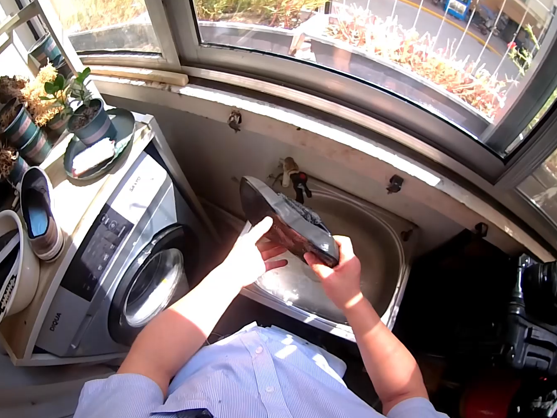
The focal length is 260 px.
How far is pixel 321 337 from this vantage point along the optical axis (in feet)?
3.984

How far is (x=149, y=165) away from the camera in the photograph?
0.580 metres

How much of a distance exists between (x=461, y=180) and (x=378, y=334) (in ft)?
1.128

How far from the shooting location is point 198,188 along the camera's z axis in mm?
1239

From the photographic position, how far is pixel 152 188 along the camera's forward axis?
59.4cm

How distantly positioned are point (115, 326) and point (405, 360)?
29.25 inches

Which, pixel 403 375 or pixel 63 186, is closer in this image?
pixel 403 375

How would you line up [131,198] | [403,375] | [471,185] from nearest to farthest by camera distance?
[403,375] → [471,185] → [131,198]

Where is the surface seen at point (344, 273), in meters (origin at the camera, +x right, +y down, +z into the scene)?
(0.107, 0.102, 0.396)

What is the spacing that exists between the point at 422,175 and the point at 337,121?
0.194 metres

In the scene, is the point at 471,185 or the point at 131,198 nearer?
the point at 471,185

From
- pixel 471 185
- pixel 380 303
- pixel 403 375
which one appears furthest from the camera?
pixel 380 303

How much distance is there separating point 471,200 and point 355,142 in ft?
0.895

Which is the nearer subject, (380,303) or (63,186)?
(63,186)

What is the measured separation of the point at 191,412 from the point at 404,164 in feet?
1.617

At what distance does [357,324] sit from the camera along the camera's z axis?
0.389 metres

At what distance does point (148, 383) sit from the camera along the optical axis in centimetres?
23.2

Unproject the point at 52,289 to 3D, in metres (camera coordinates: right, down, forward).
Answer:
(-0.484, 0.171, 0.372)

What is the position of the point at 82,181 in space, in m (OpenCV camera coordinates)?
(-0.426, -0.065, 0.441)

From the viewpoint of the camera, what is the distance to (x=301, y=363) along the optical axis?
1.042ft

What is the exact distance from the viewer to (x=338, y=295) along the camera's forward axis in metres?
0.400

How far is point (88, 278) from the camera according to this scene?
1.556 feet

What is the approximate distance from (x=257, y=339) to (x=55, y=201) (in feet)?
1.762
